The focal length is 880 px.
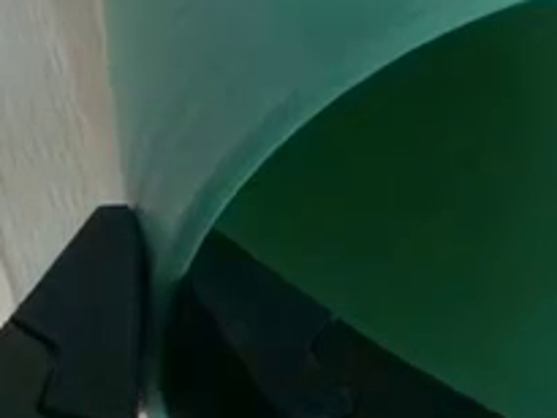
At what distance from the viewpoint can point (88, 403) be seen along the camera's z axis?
6.3 cm

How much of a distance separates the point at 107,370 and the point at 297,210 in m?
0.10

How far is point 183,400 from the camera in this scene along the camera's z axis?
0.10 m

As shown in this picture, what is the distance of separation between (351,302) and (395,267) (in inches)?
0.40

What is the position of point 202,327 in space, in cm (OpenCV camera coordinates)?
(-0.7, 1.1, 8.5)

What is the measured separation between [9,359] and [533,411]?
9.4cm

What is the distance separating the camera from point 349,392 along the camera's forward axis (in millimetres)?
70

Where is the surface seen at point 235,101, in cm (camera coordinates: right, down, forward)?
(-0.5, -1.1, 8.9)

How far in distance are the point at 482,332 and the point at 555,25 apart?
0.162 feet

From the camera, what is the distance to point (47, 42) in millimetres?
220

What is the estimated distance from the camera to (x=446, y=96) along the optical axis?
6.48 inches

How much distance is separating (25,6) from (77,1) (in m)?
0.01

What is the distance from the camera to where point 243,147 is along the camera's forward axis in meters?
0.08

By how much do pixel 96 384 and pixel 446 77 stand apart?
0.11 m

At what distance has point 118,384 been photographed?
0.218ft

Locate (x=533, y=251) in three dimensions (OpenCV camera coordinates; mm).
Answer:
(39, 6, 154)

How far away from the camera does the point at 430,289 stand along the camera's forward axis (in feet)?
0.52

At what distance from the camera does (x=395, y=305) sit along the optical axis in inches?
6.24
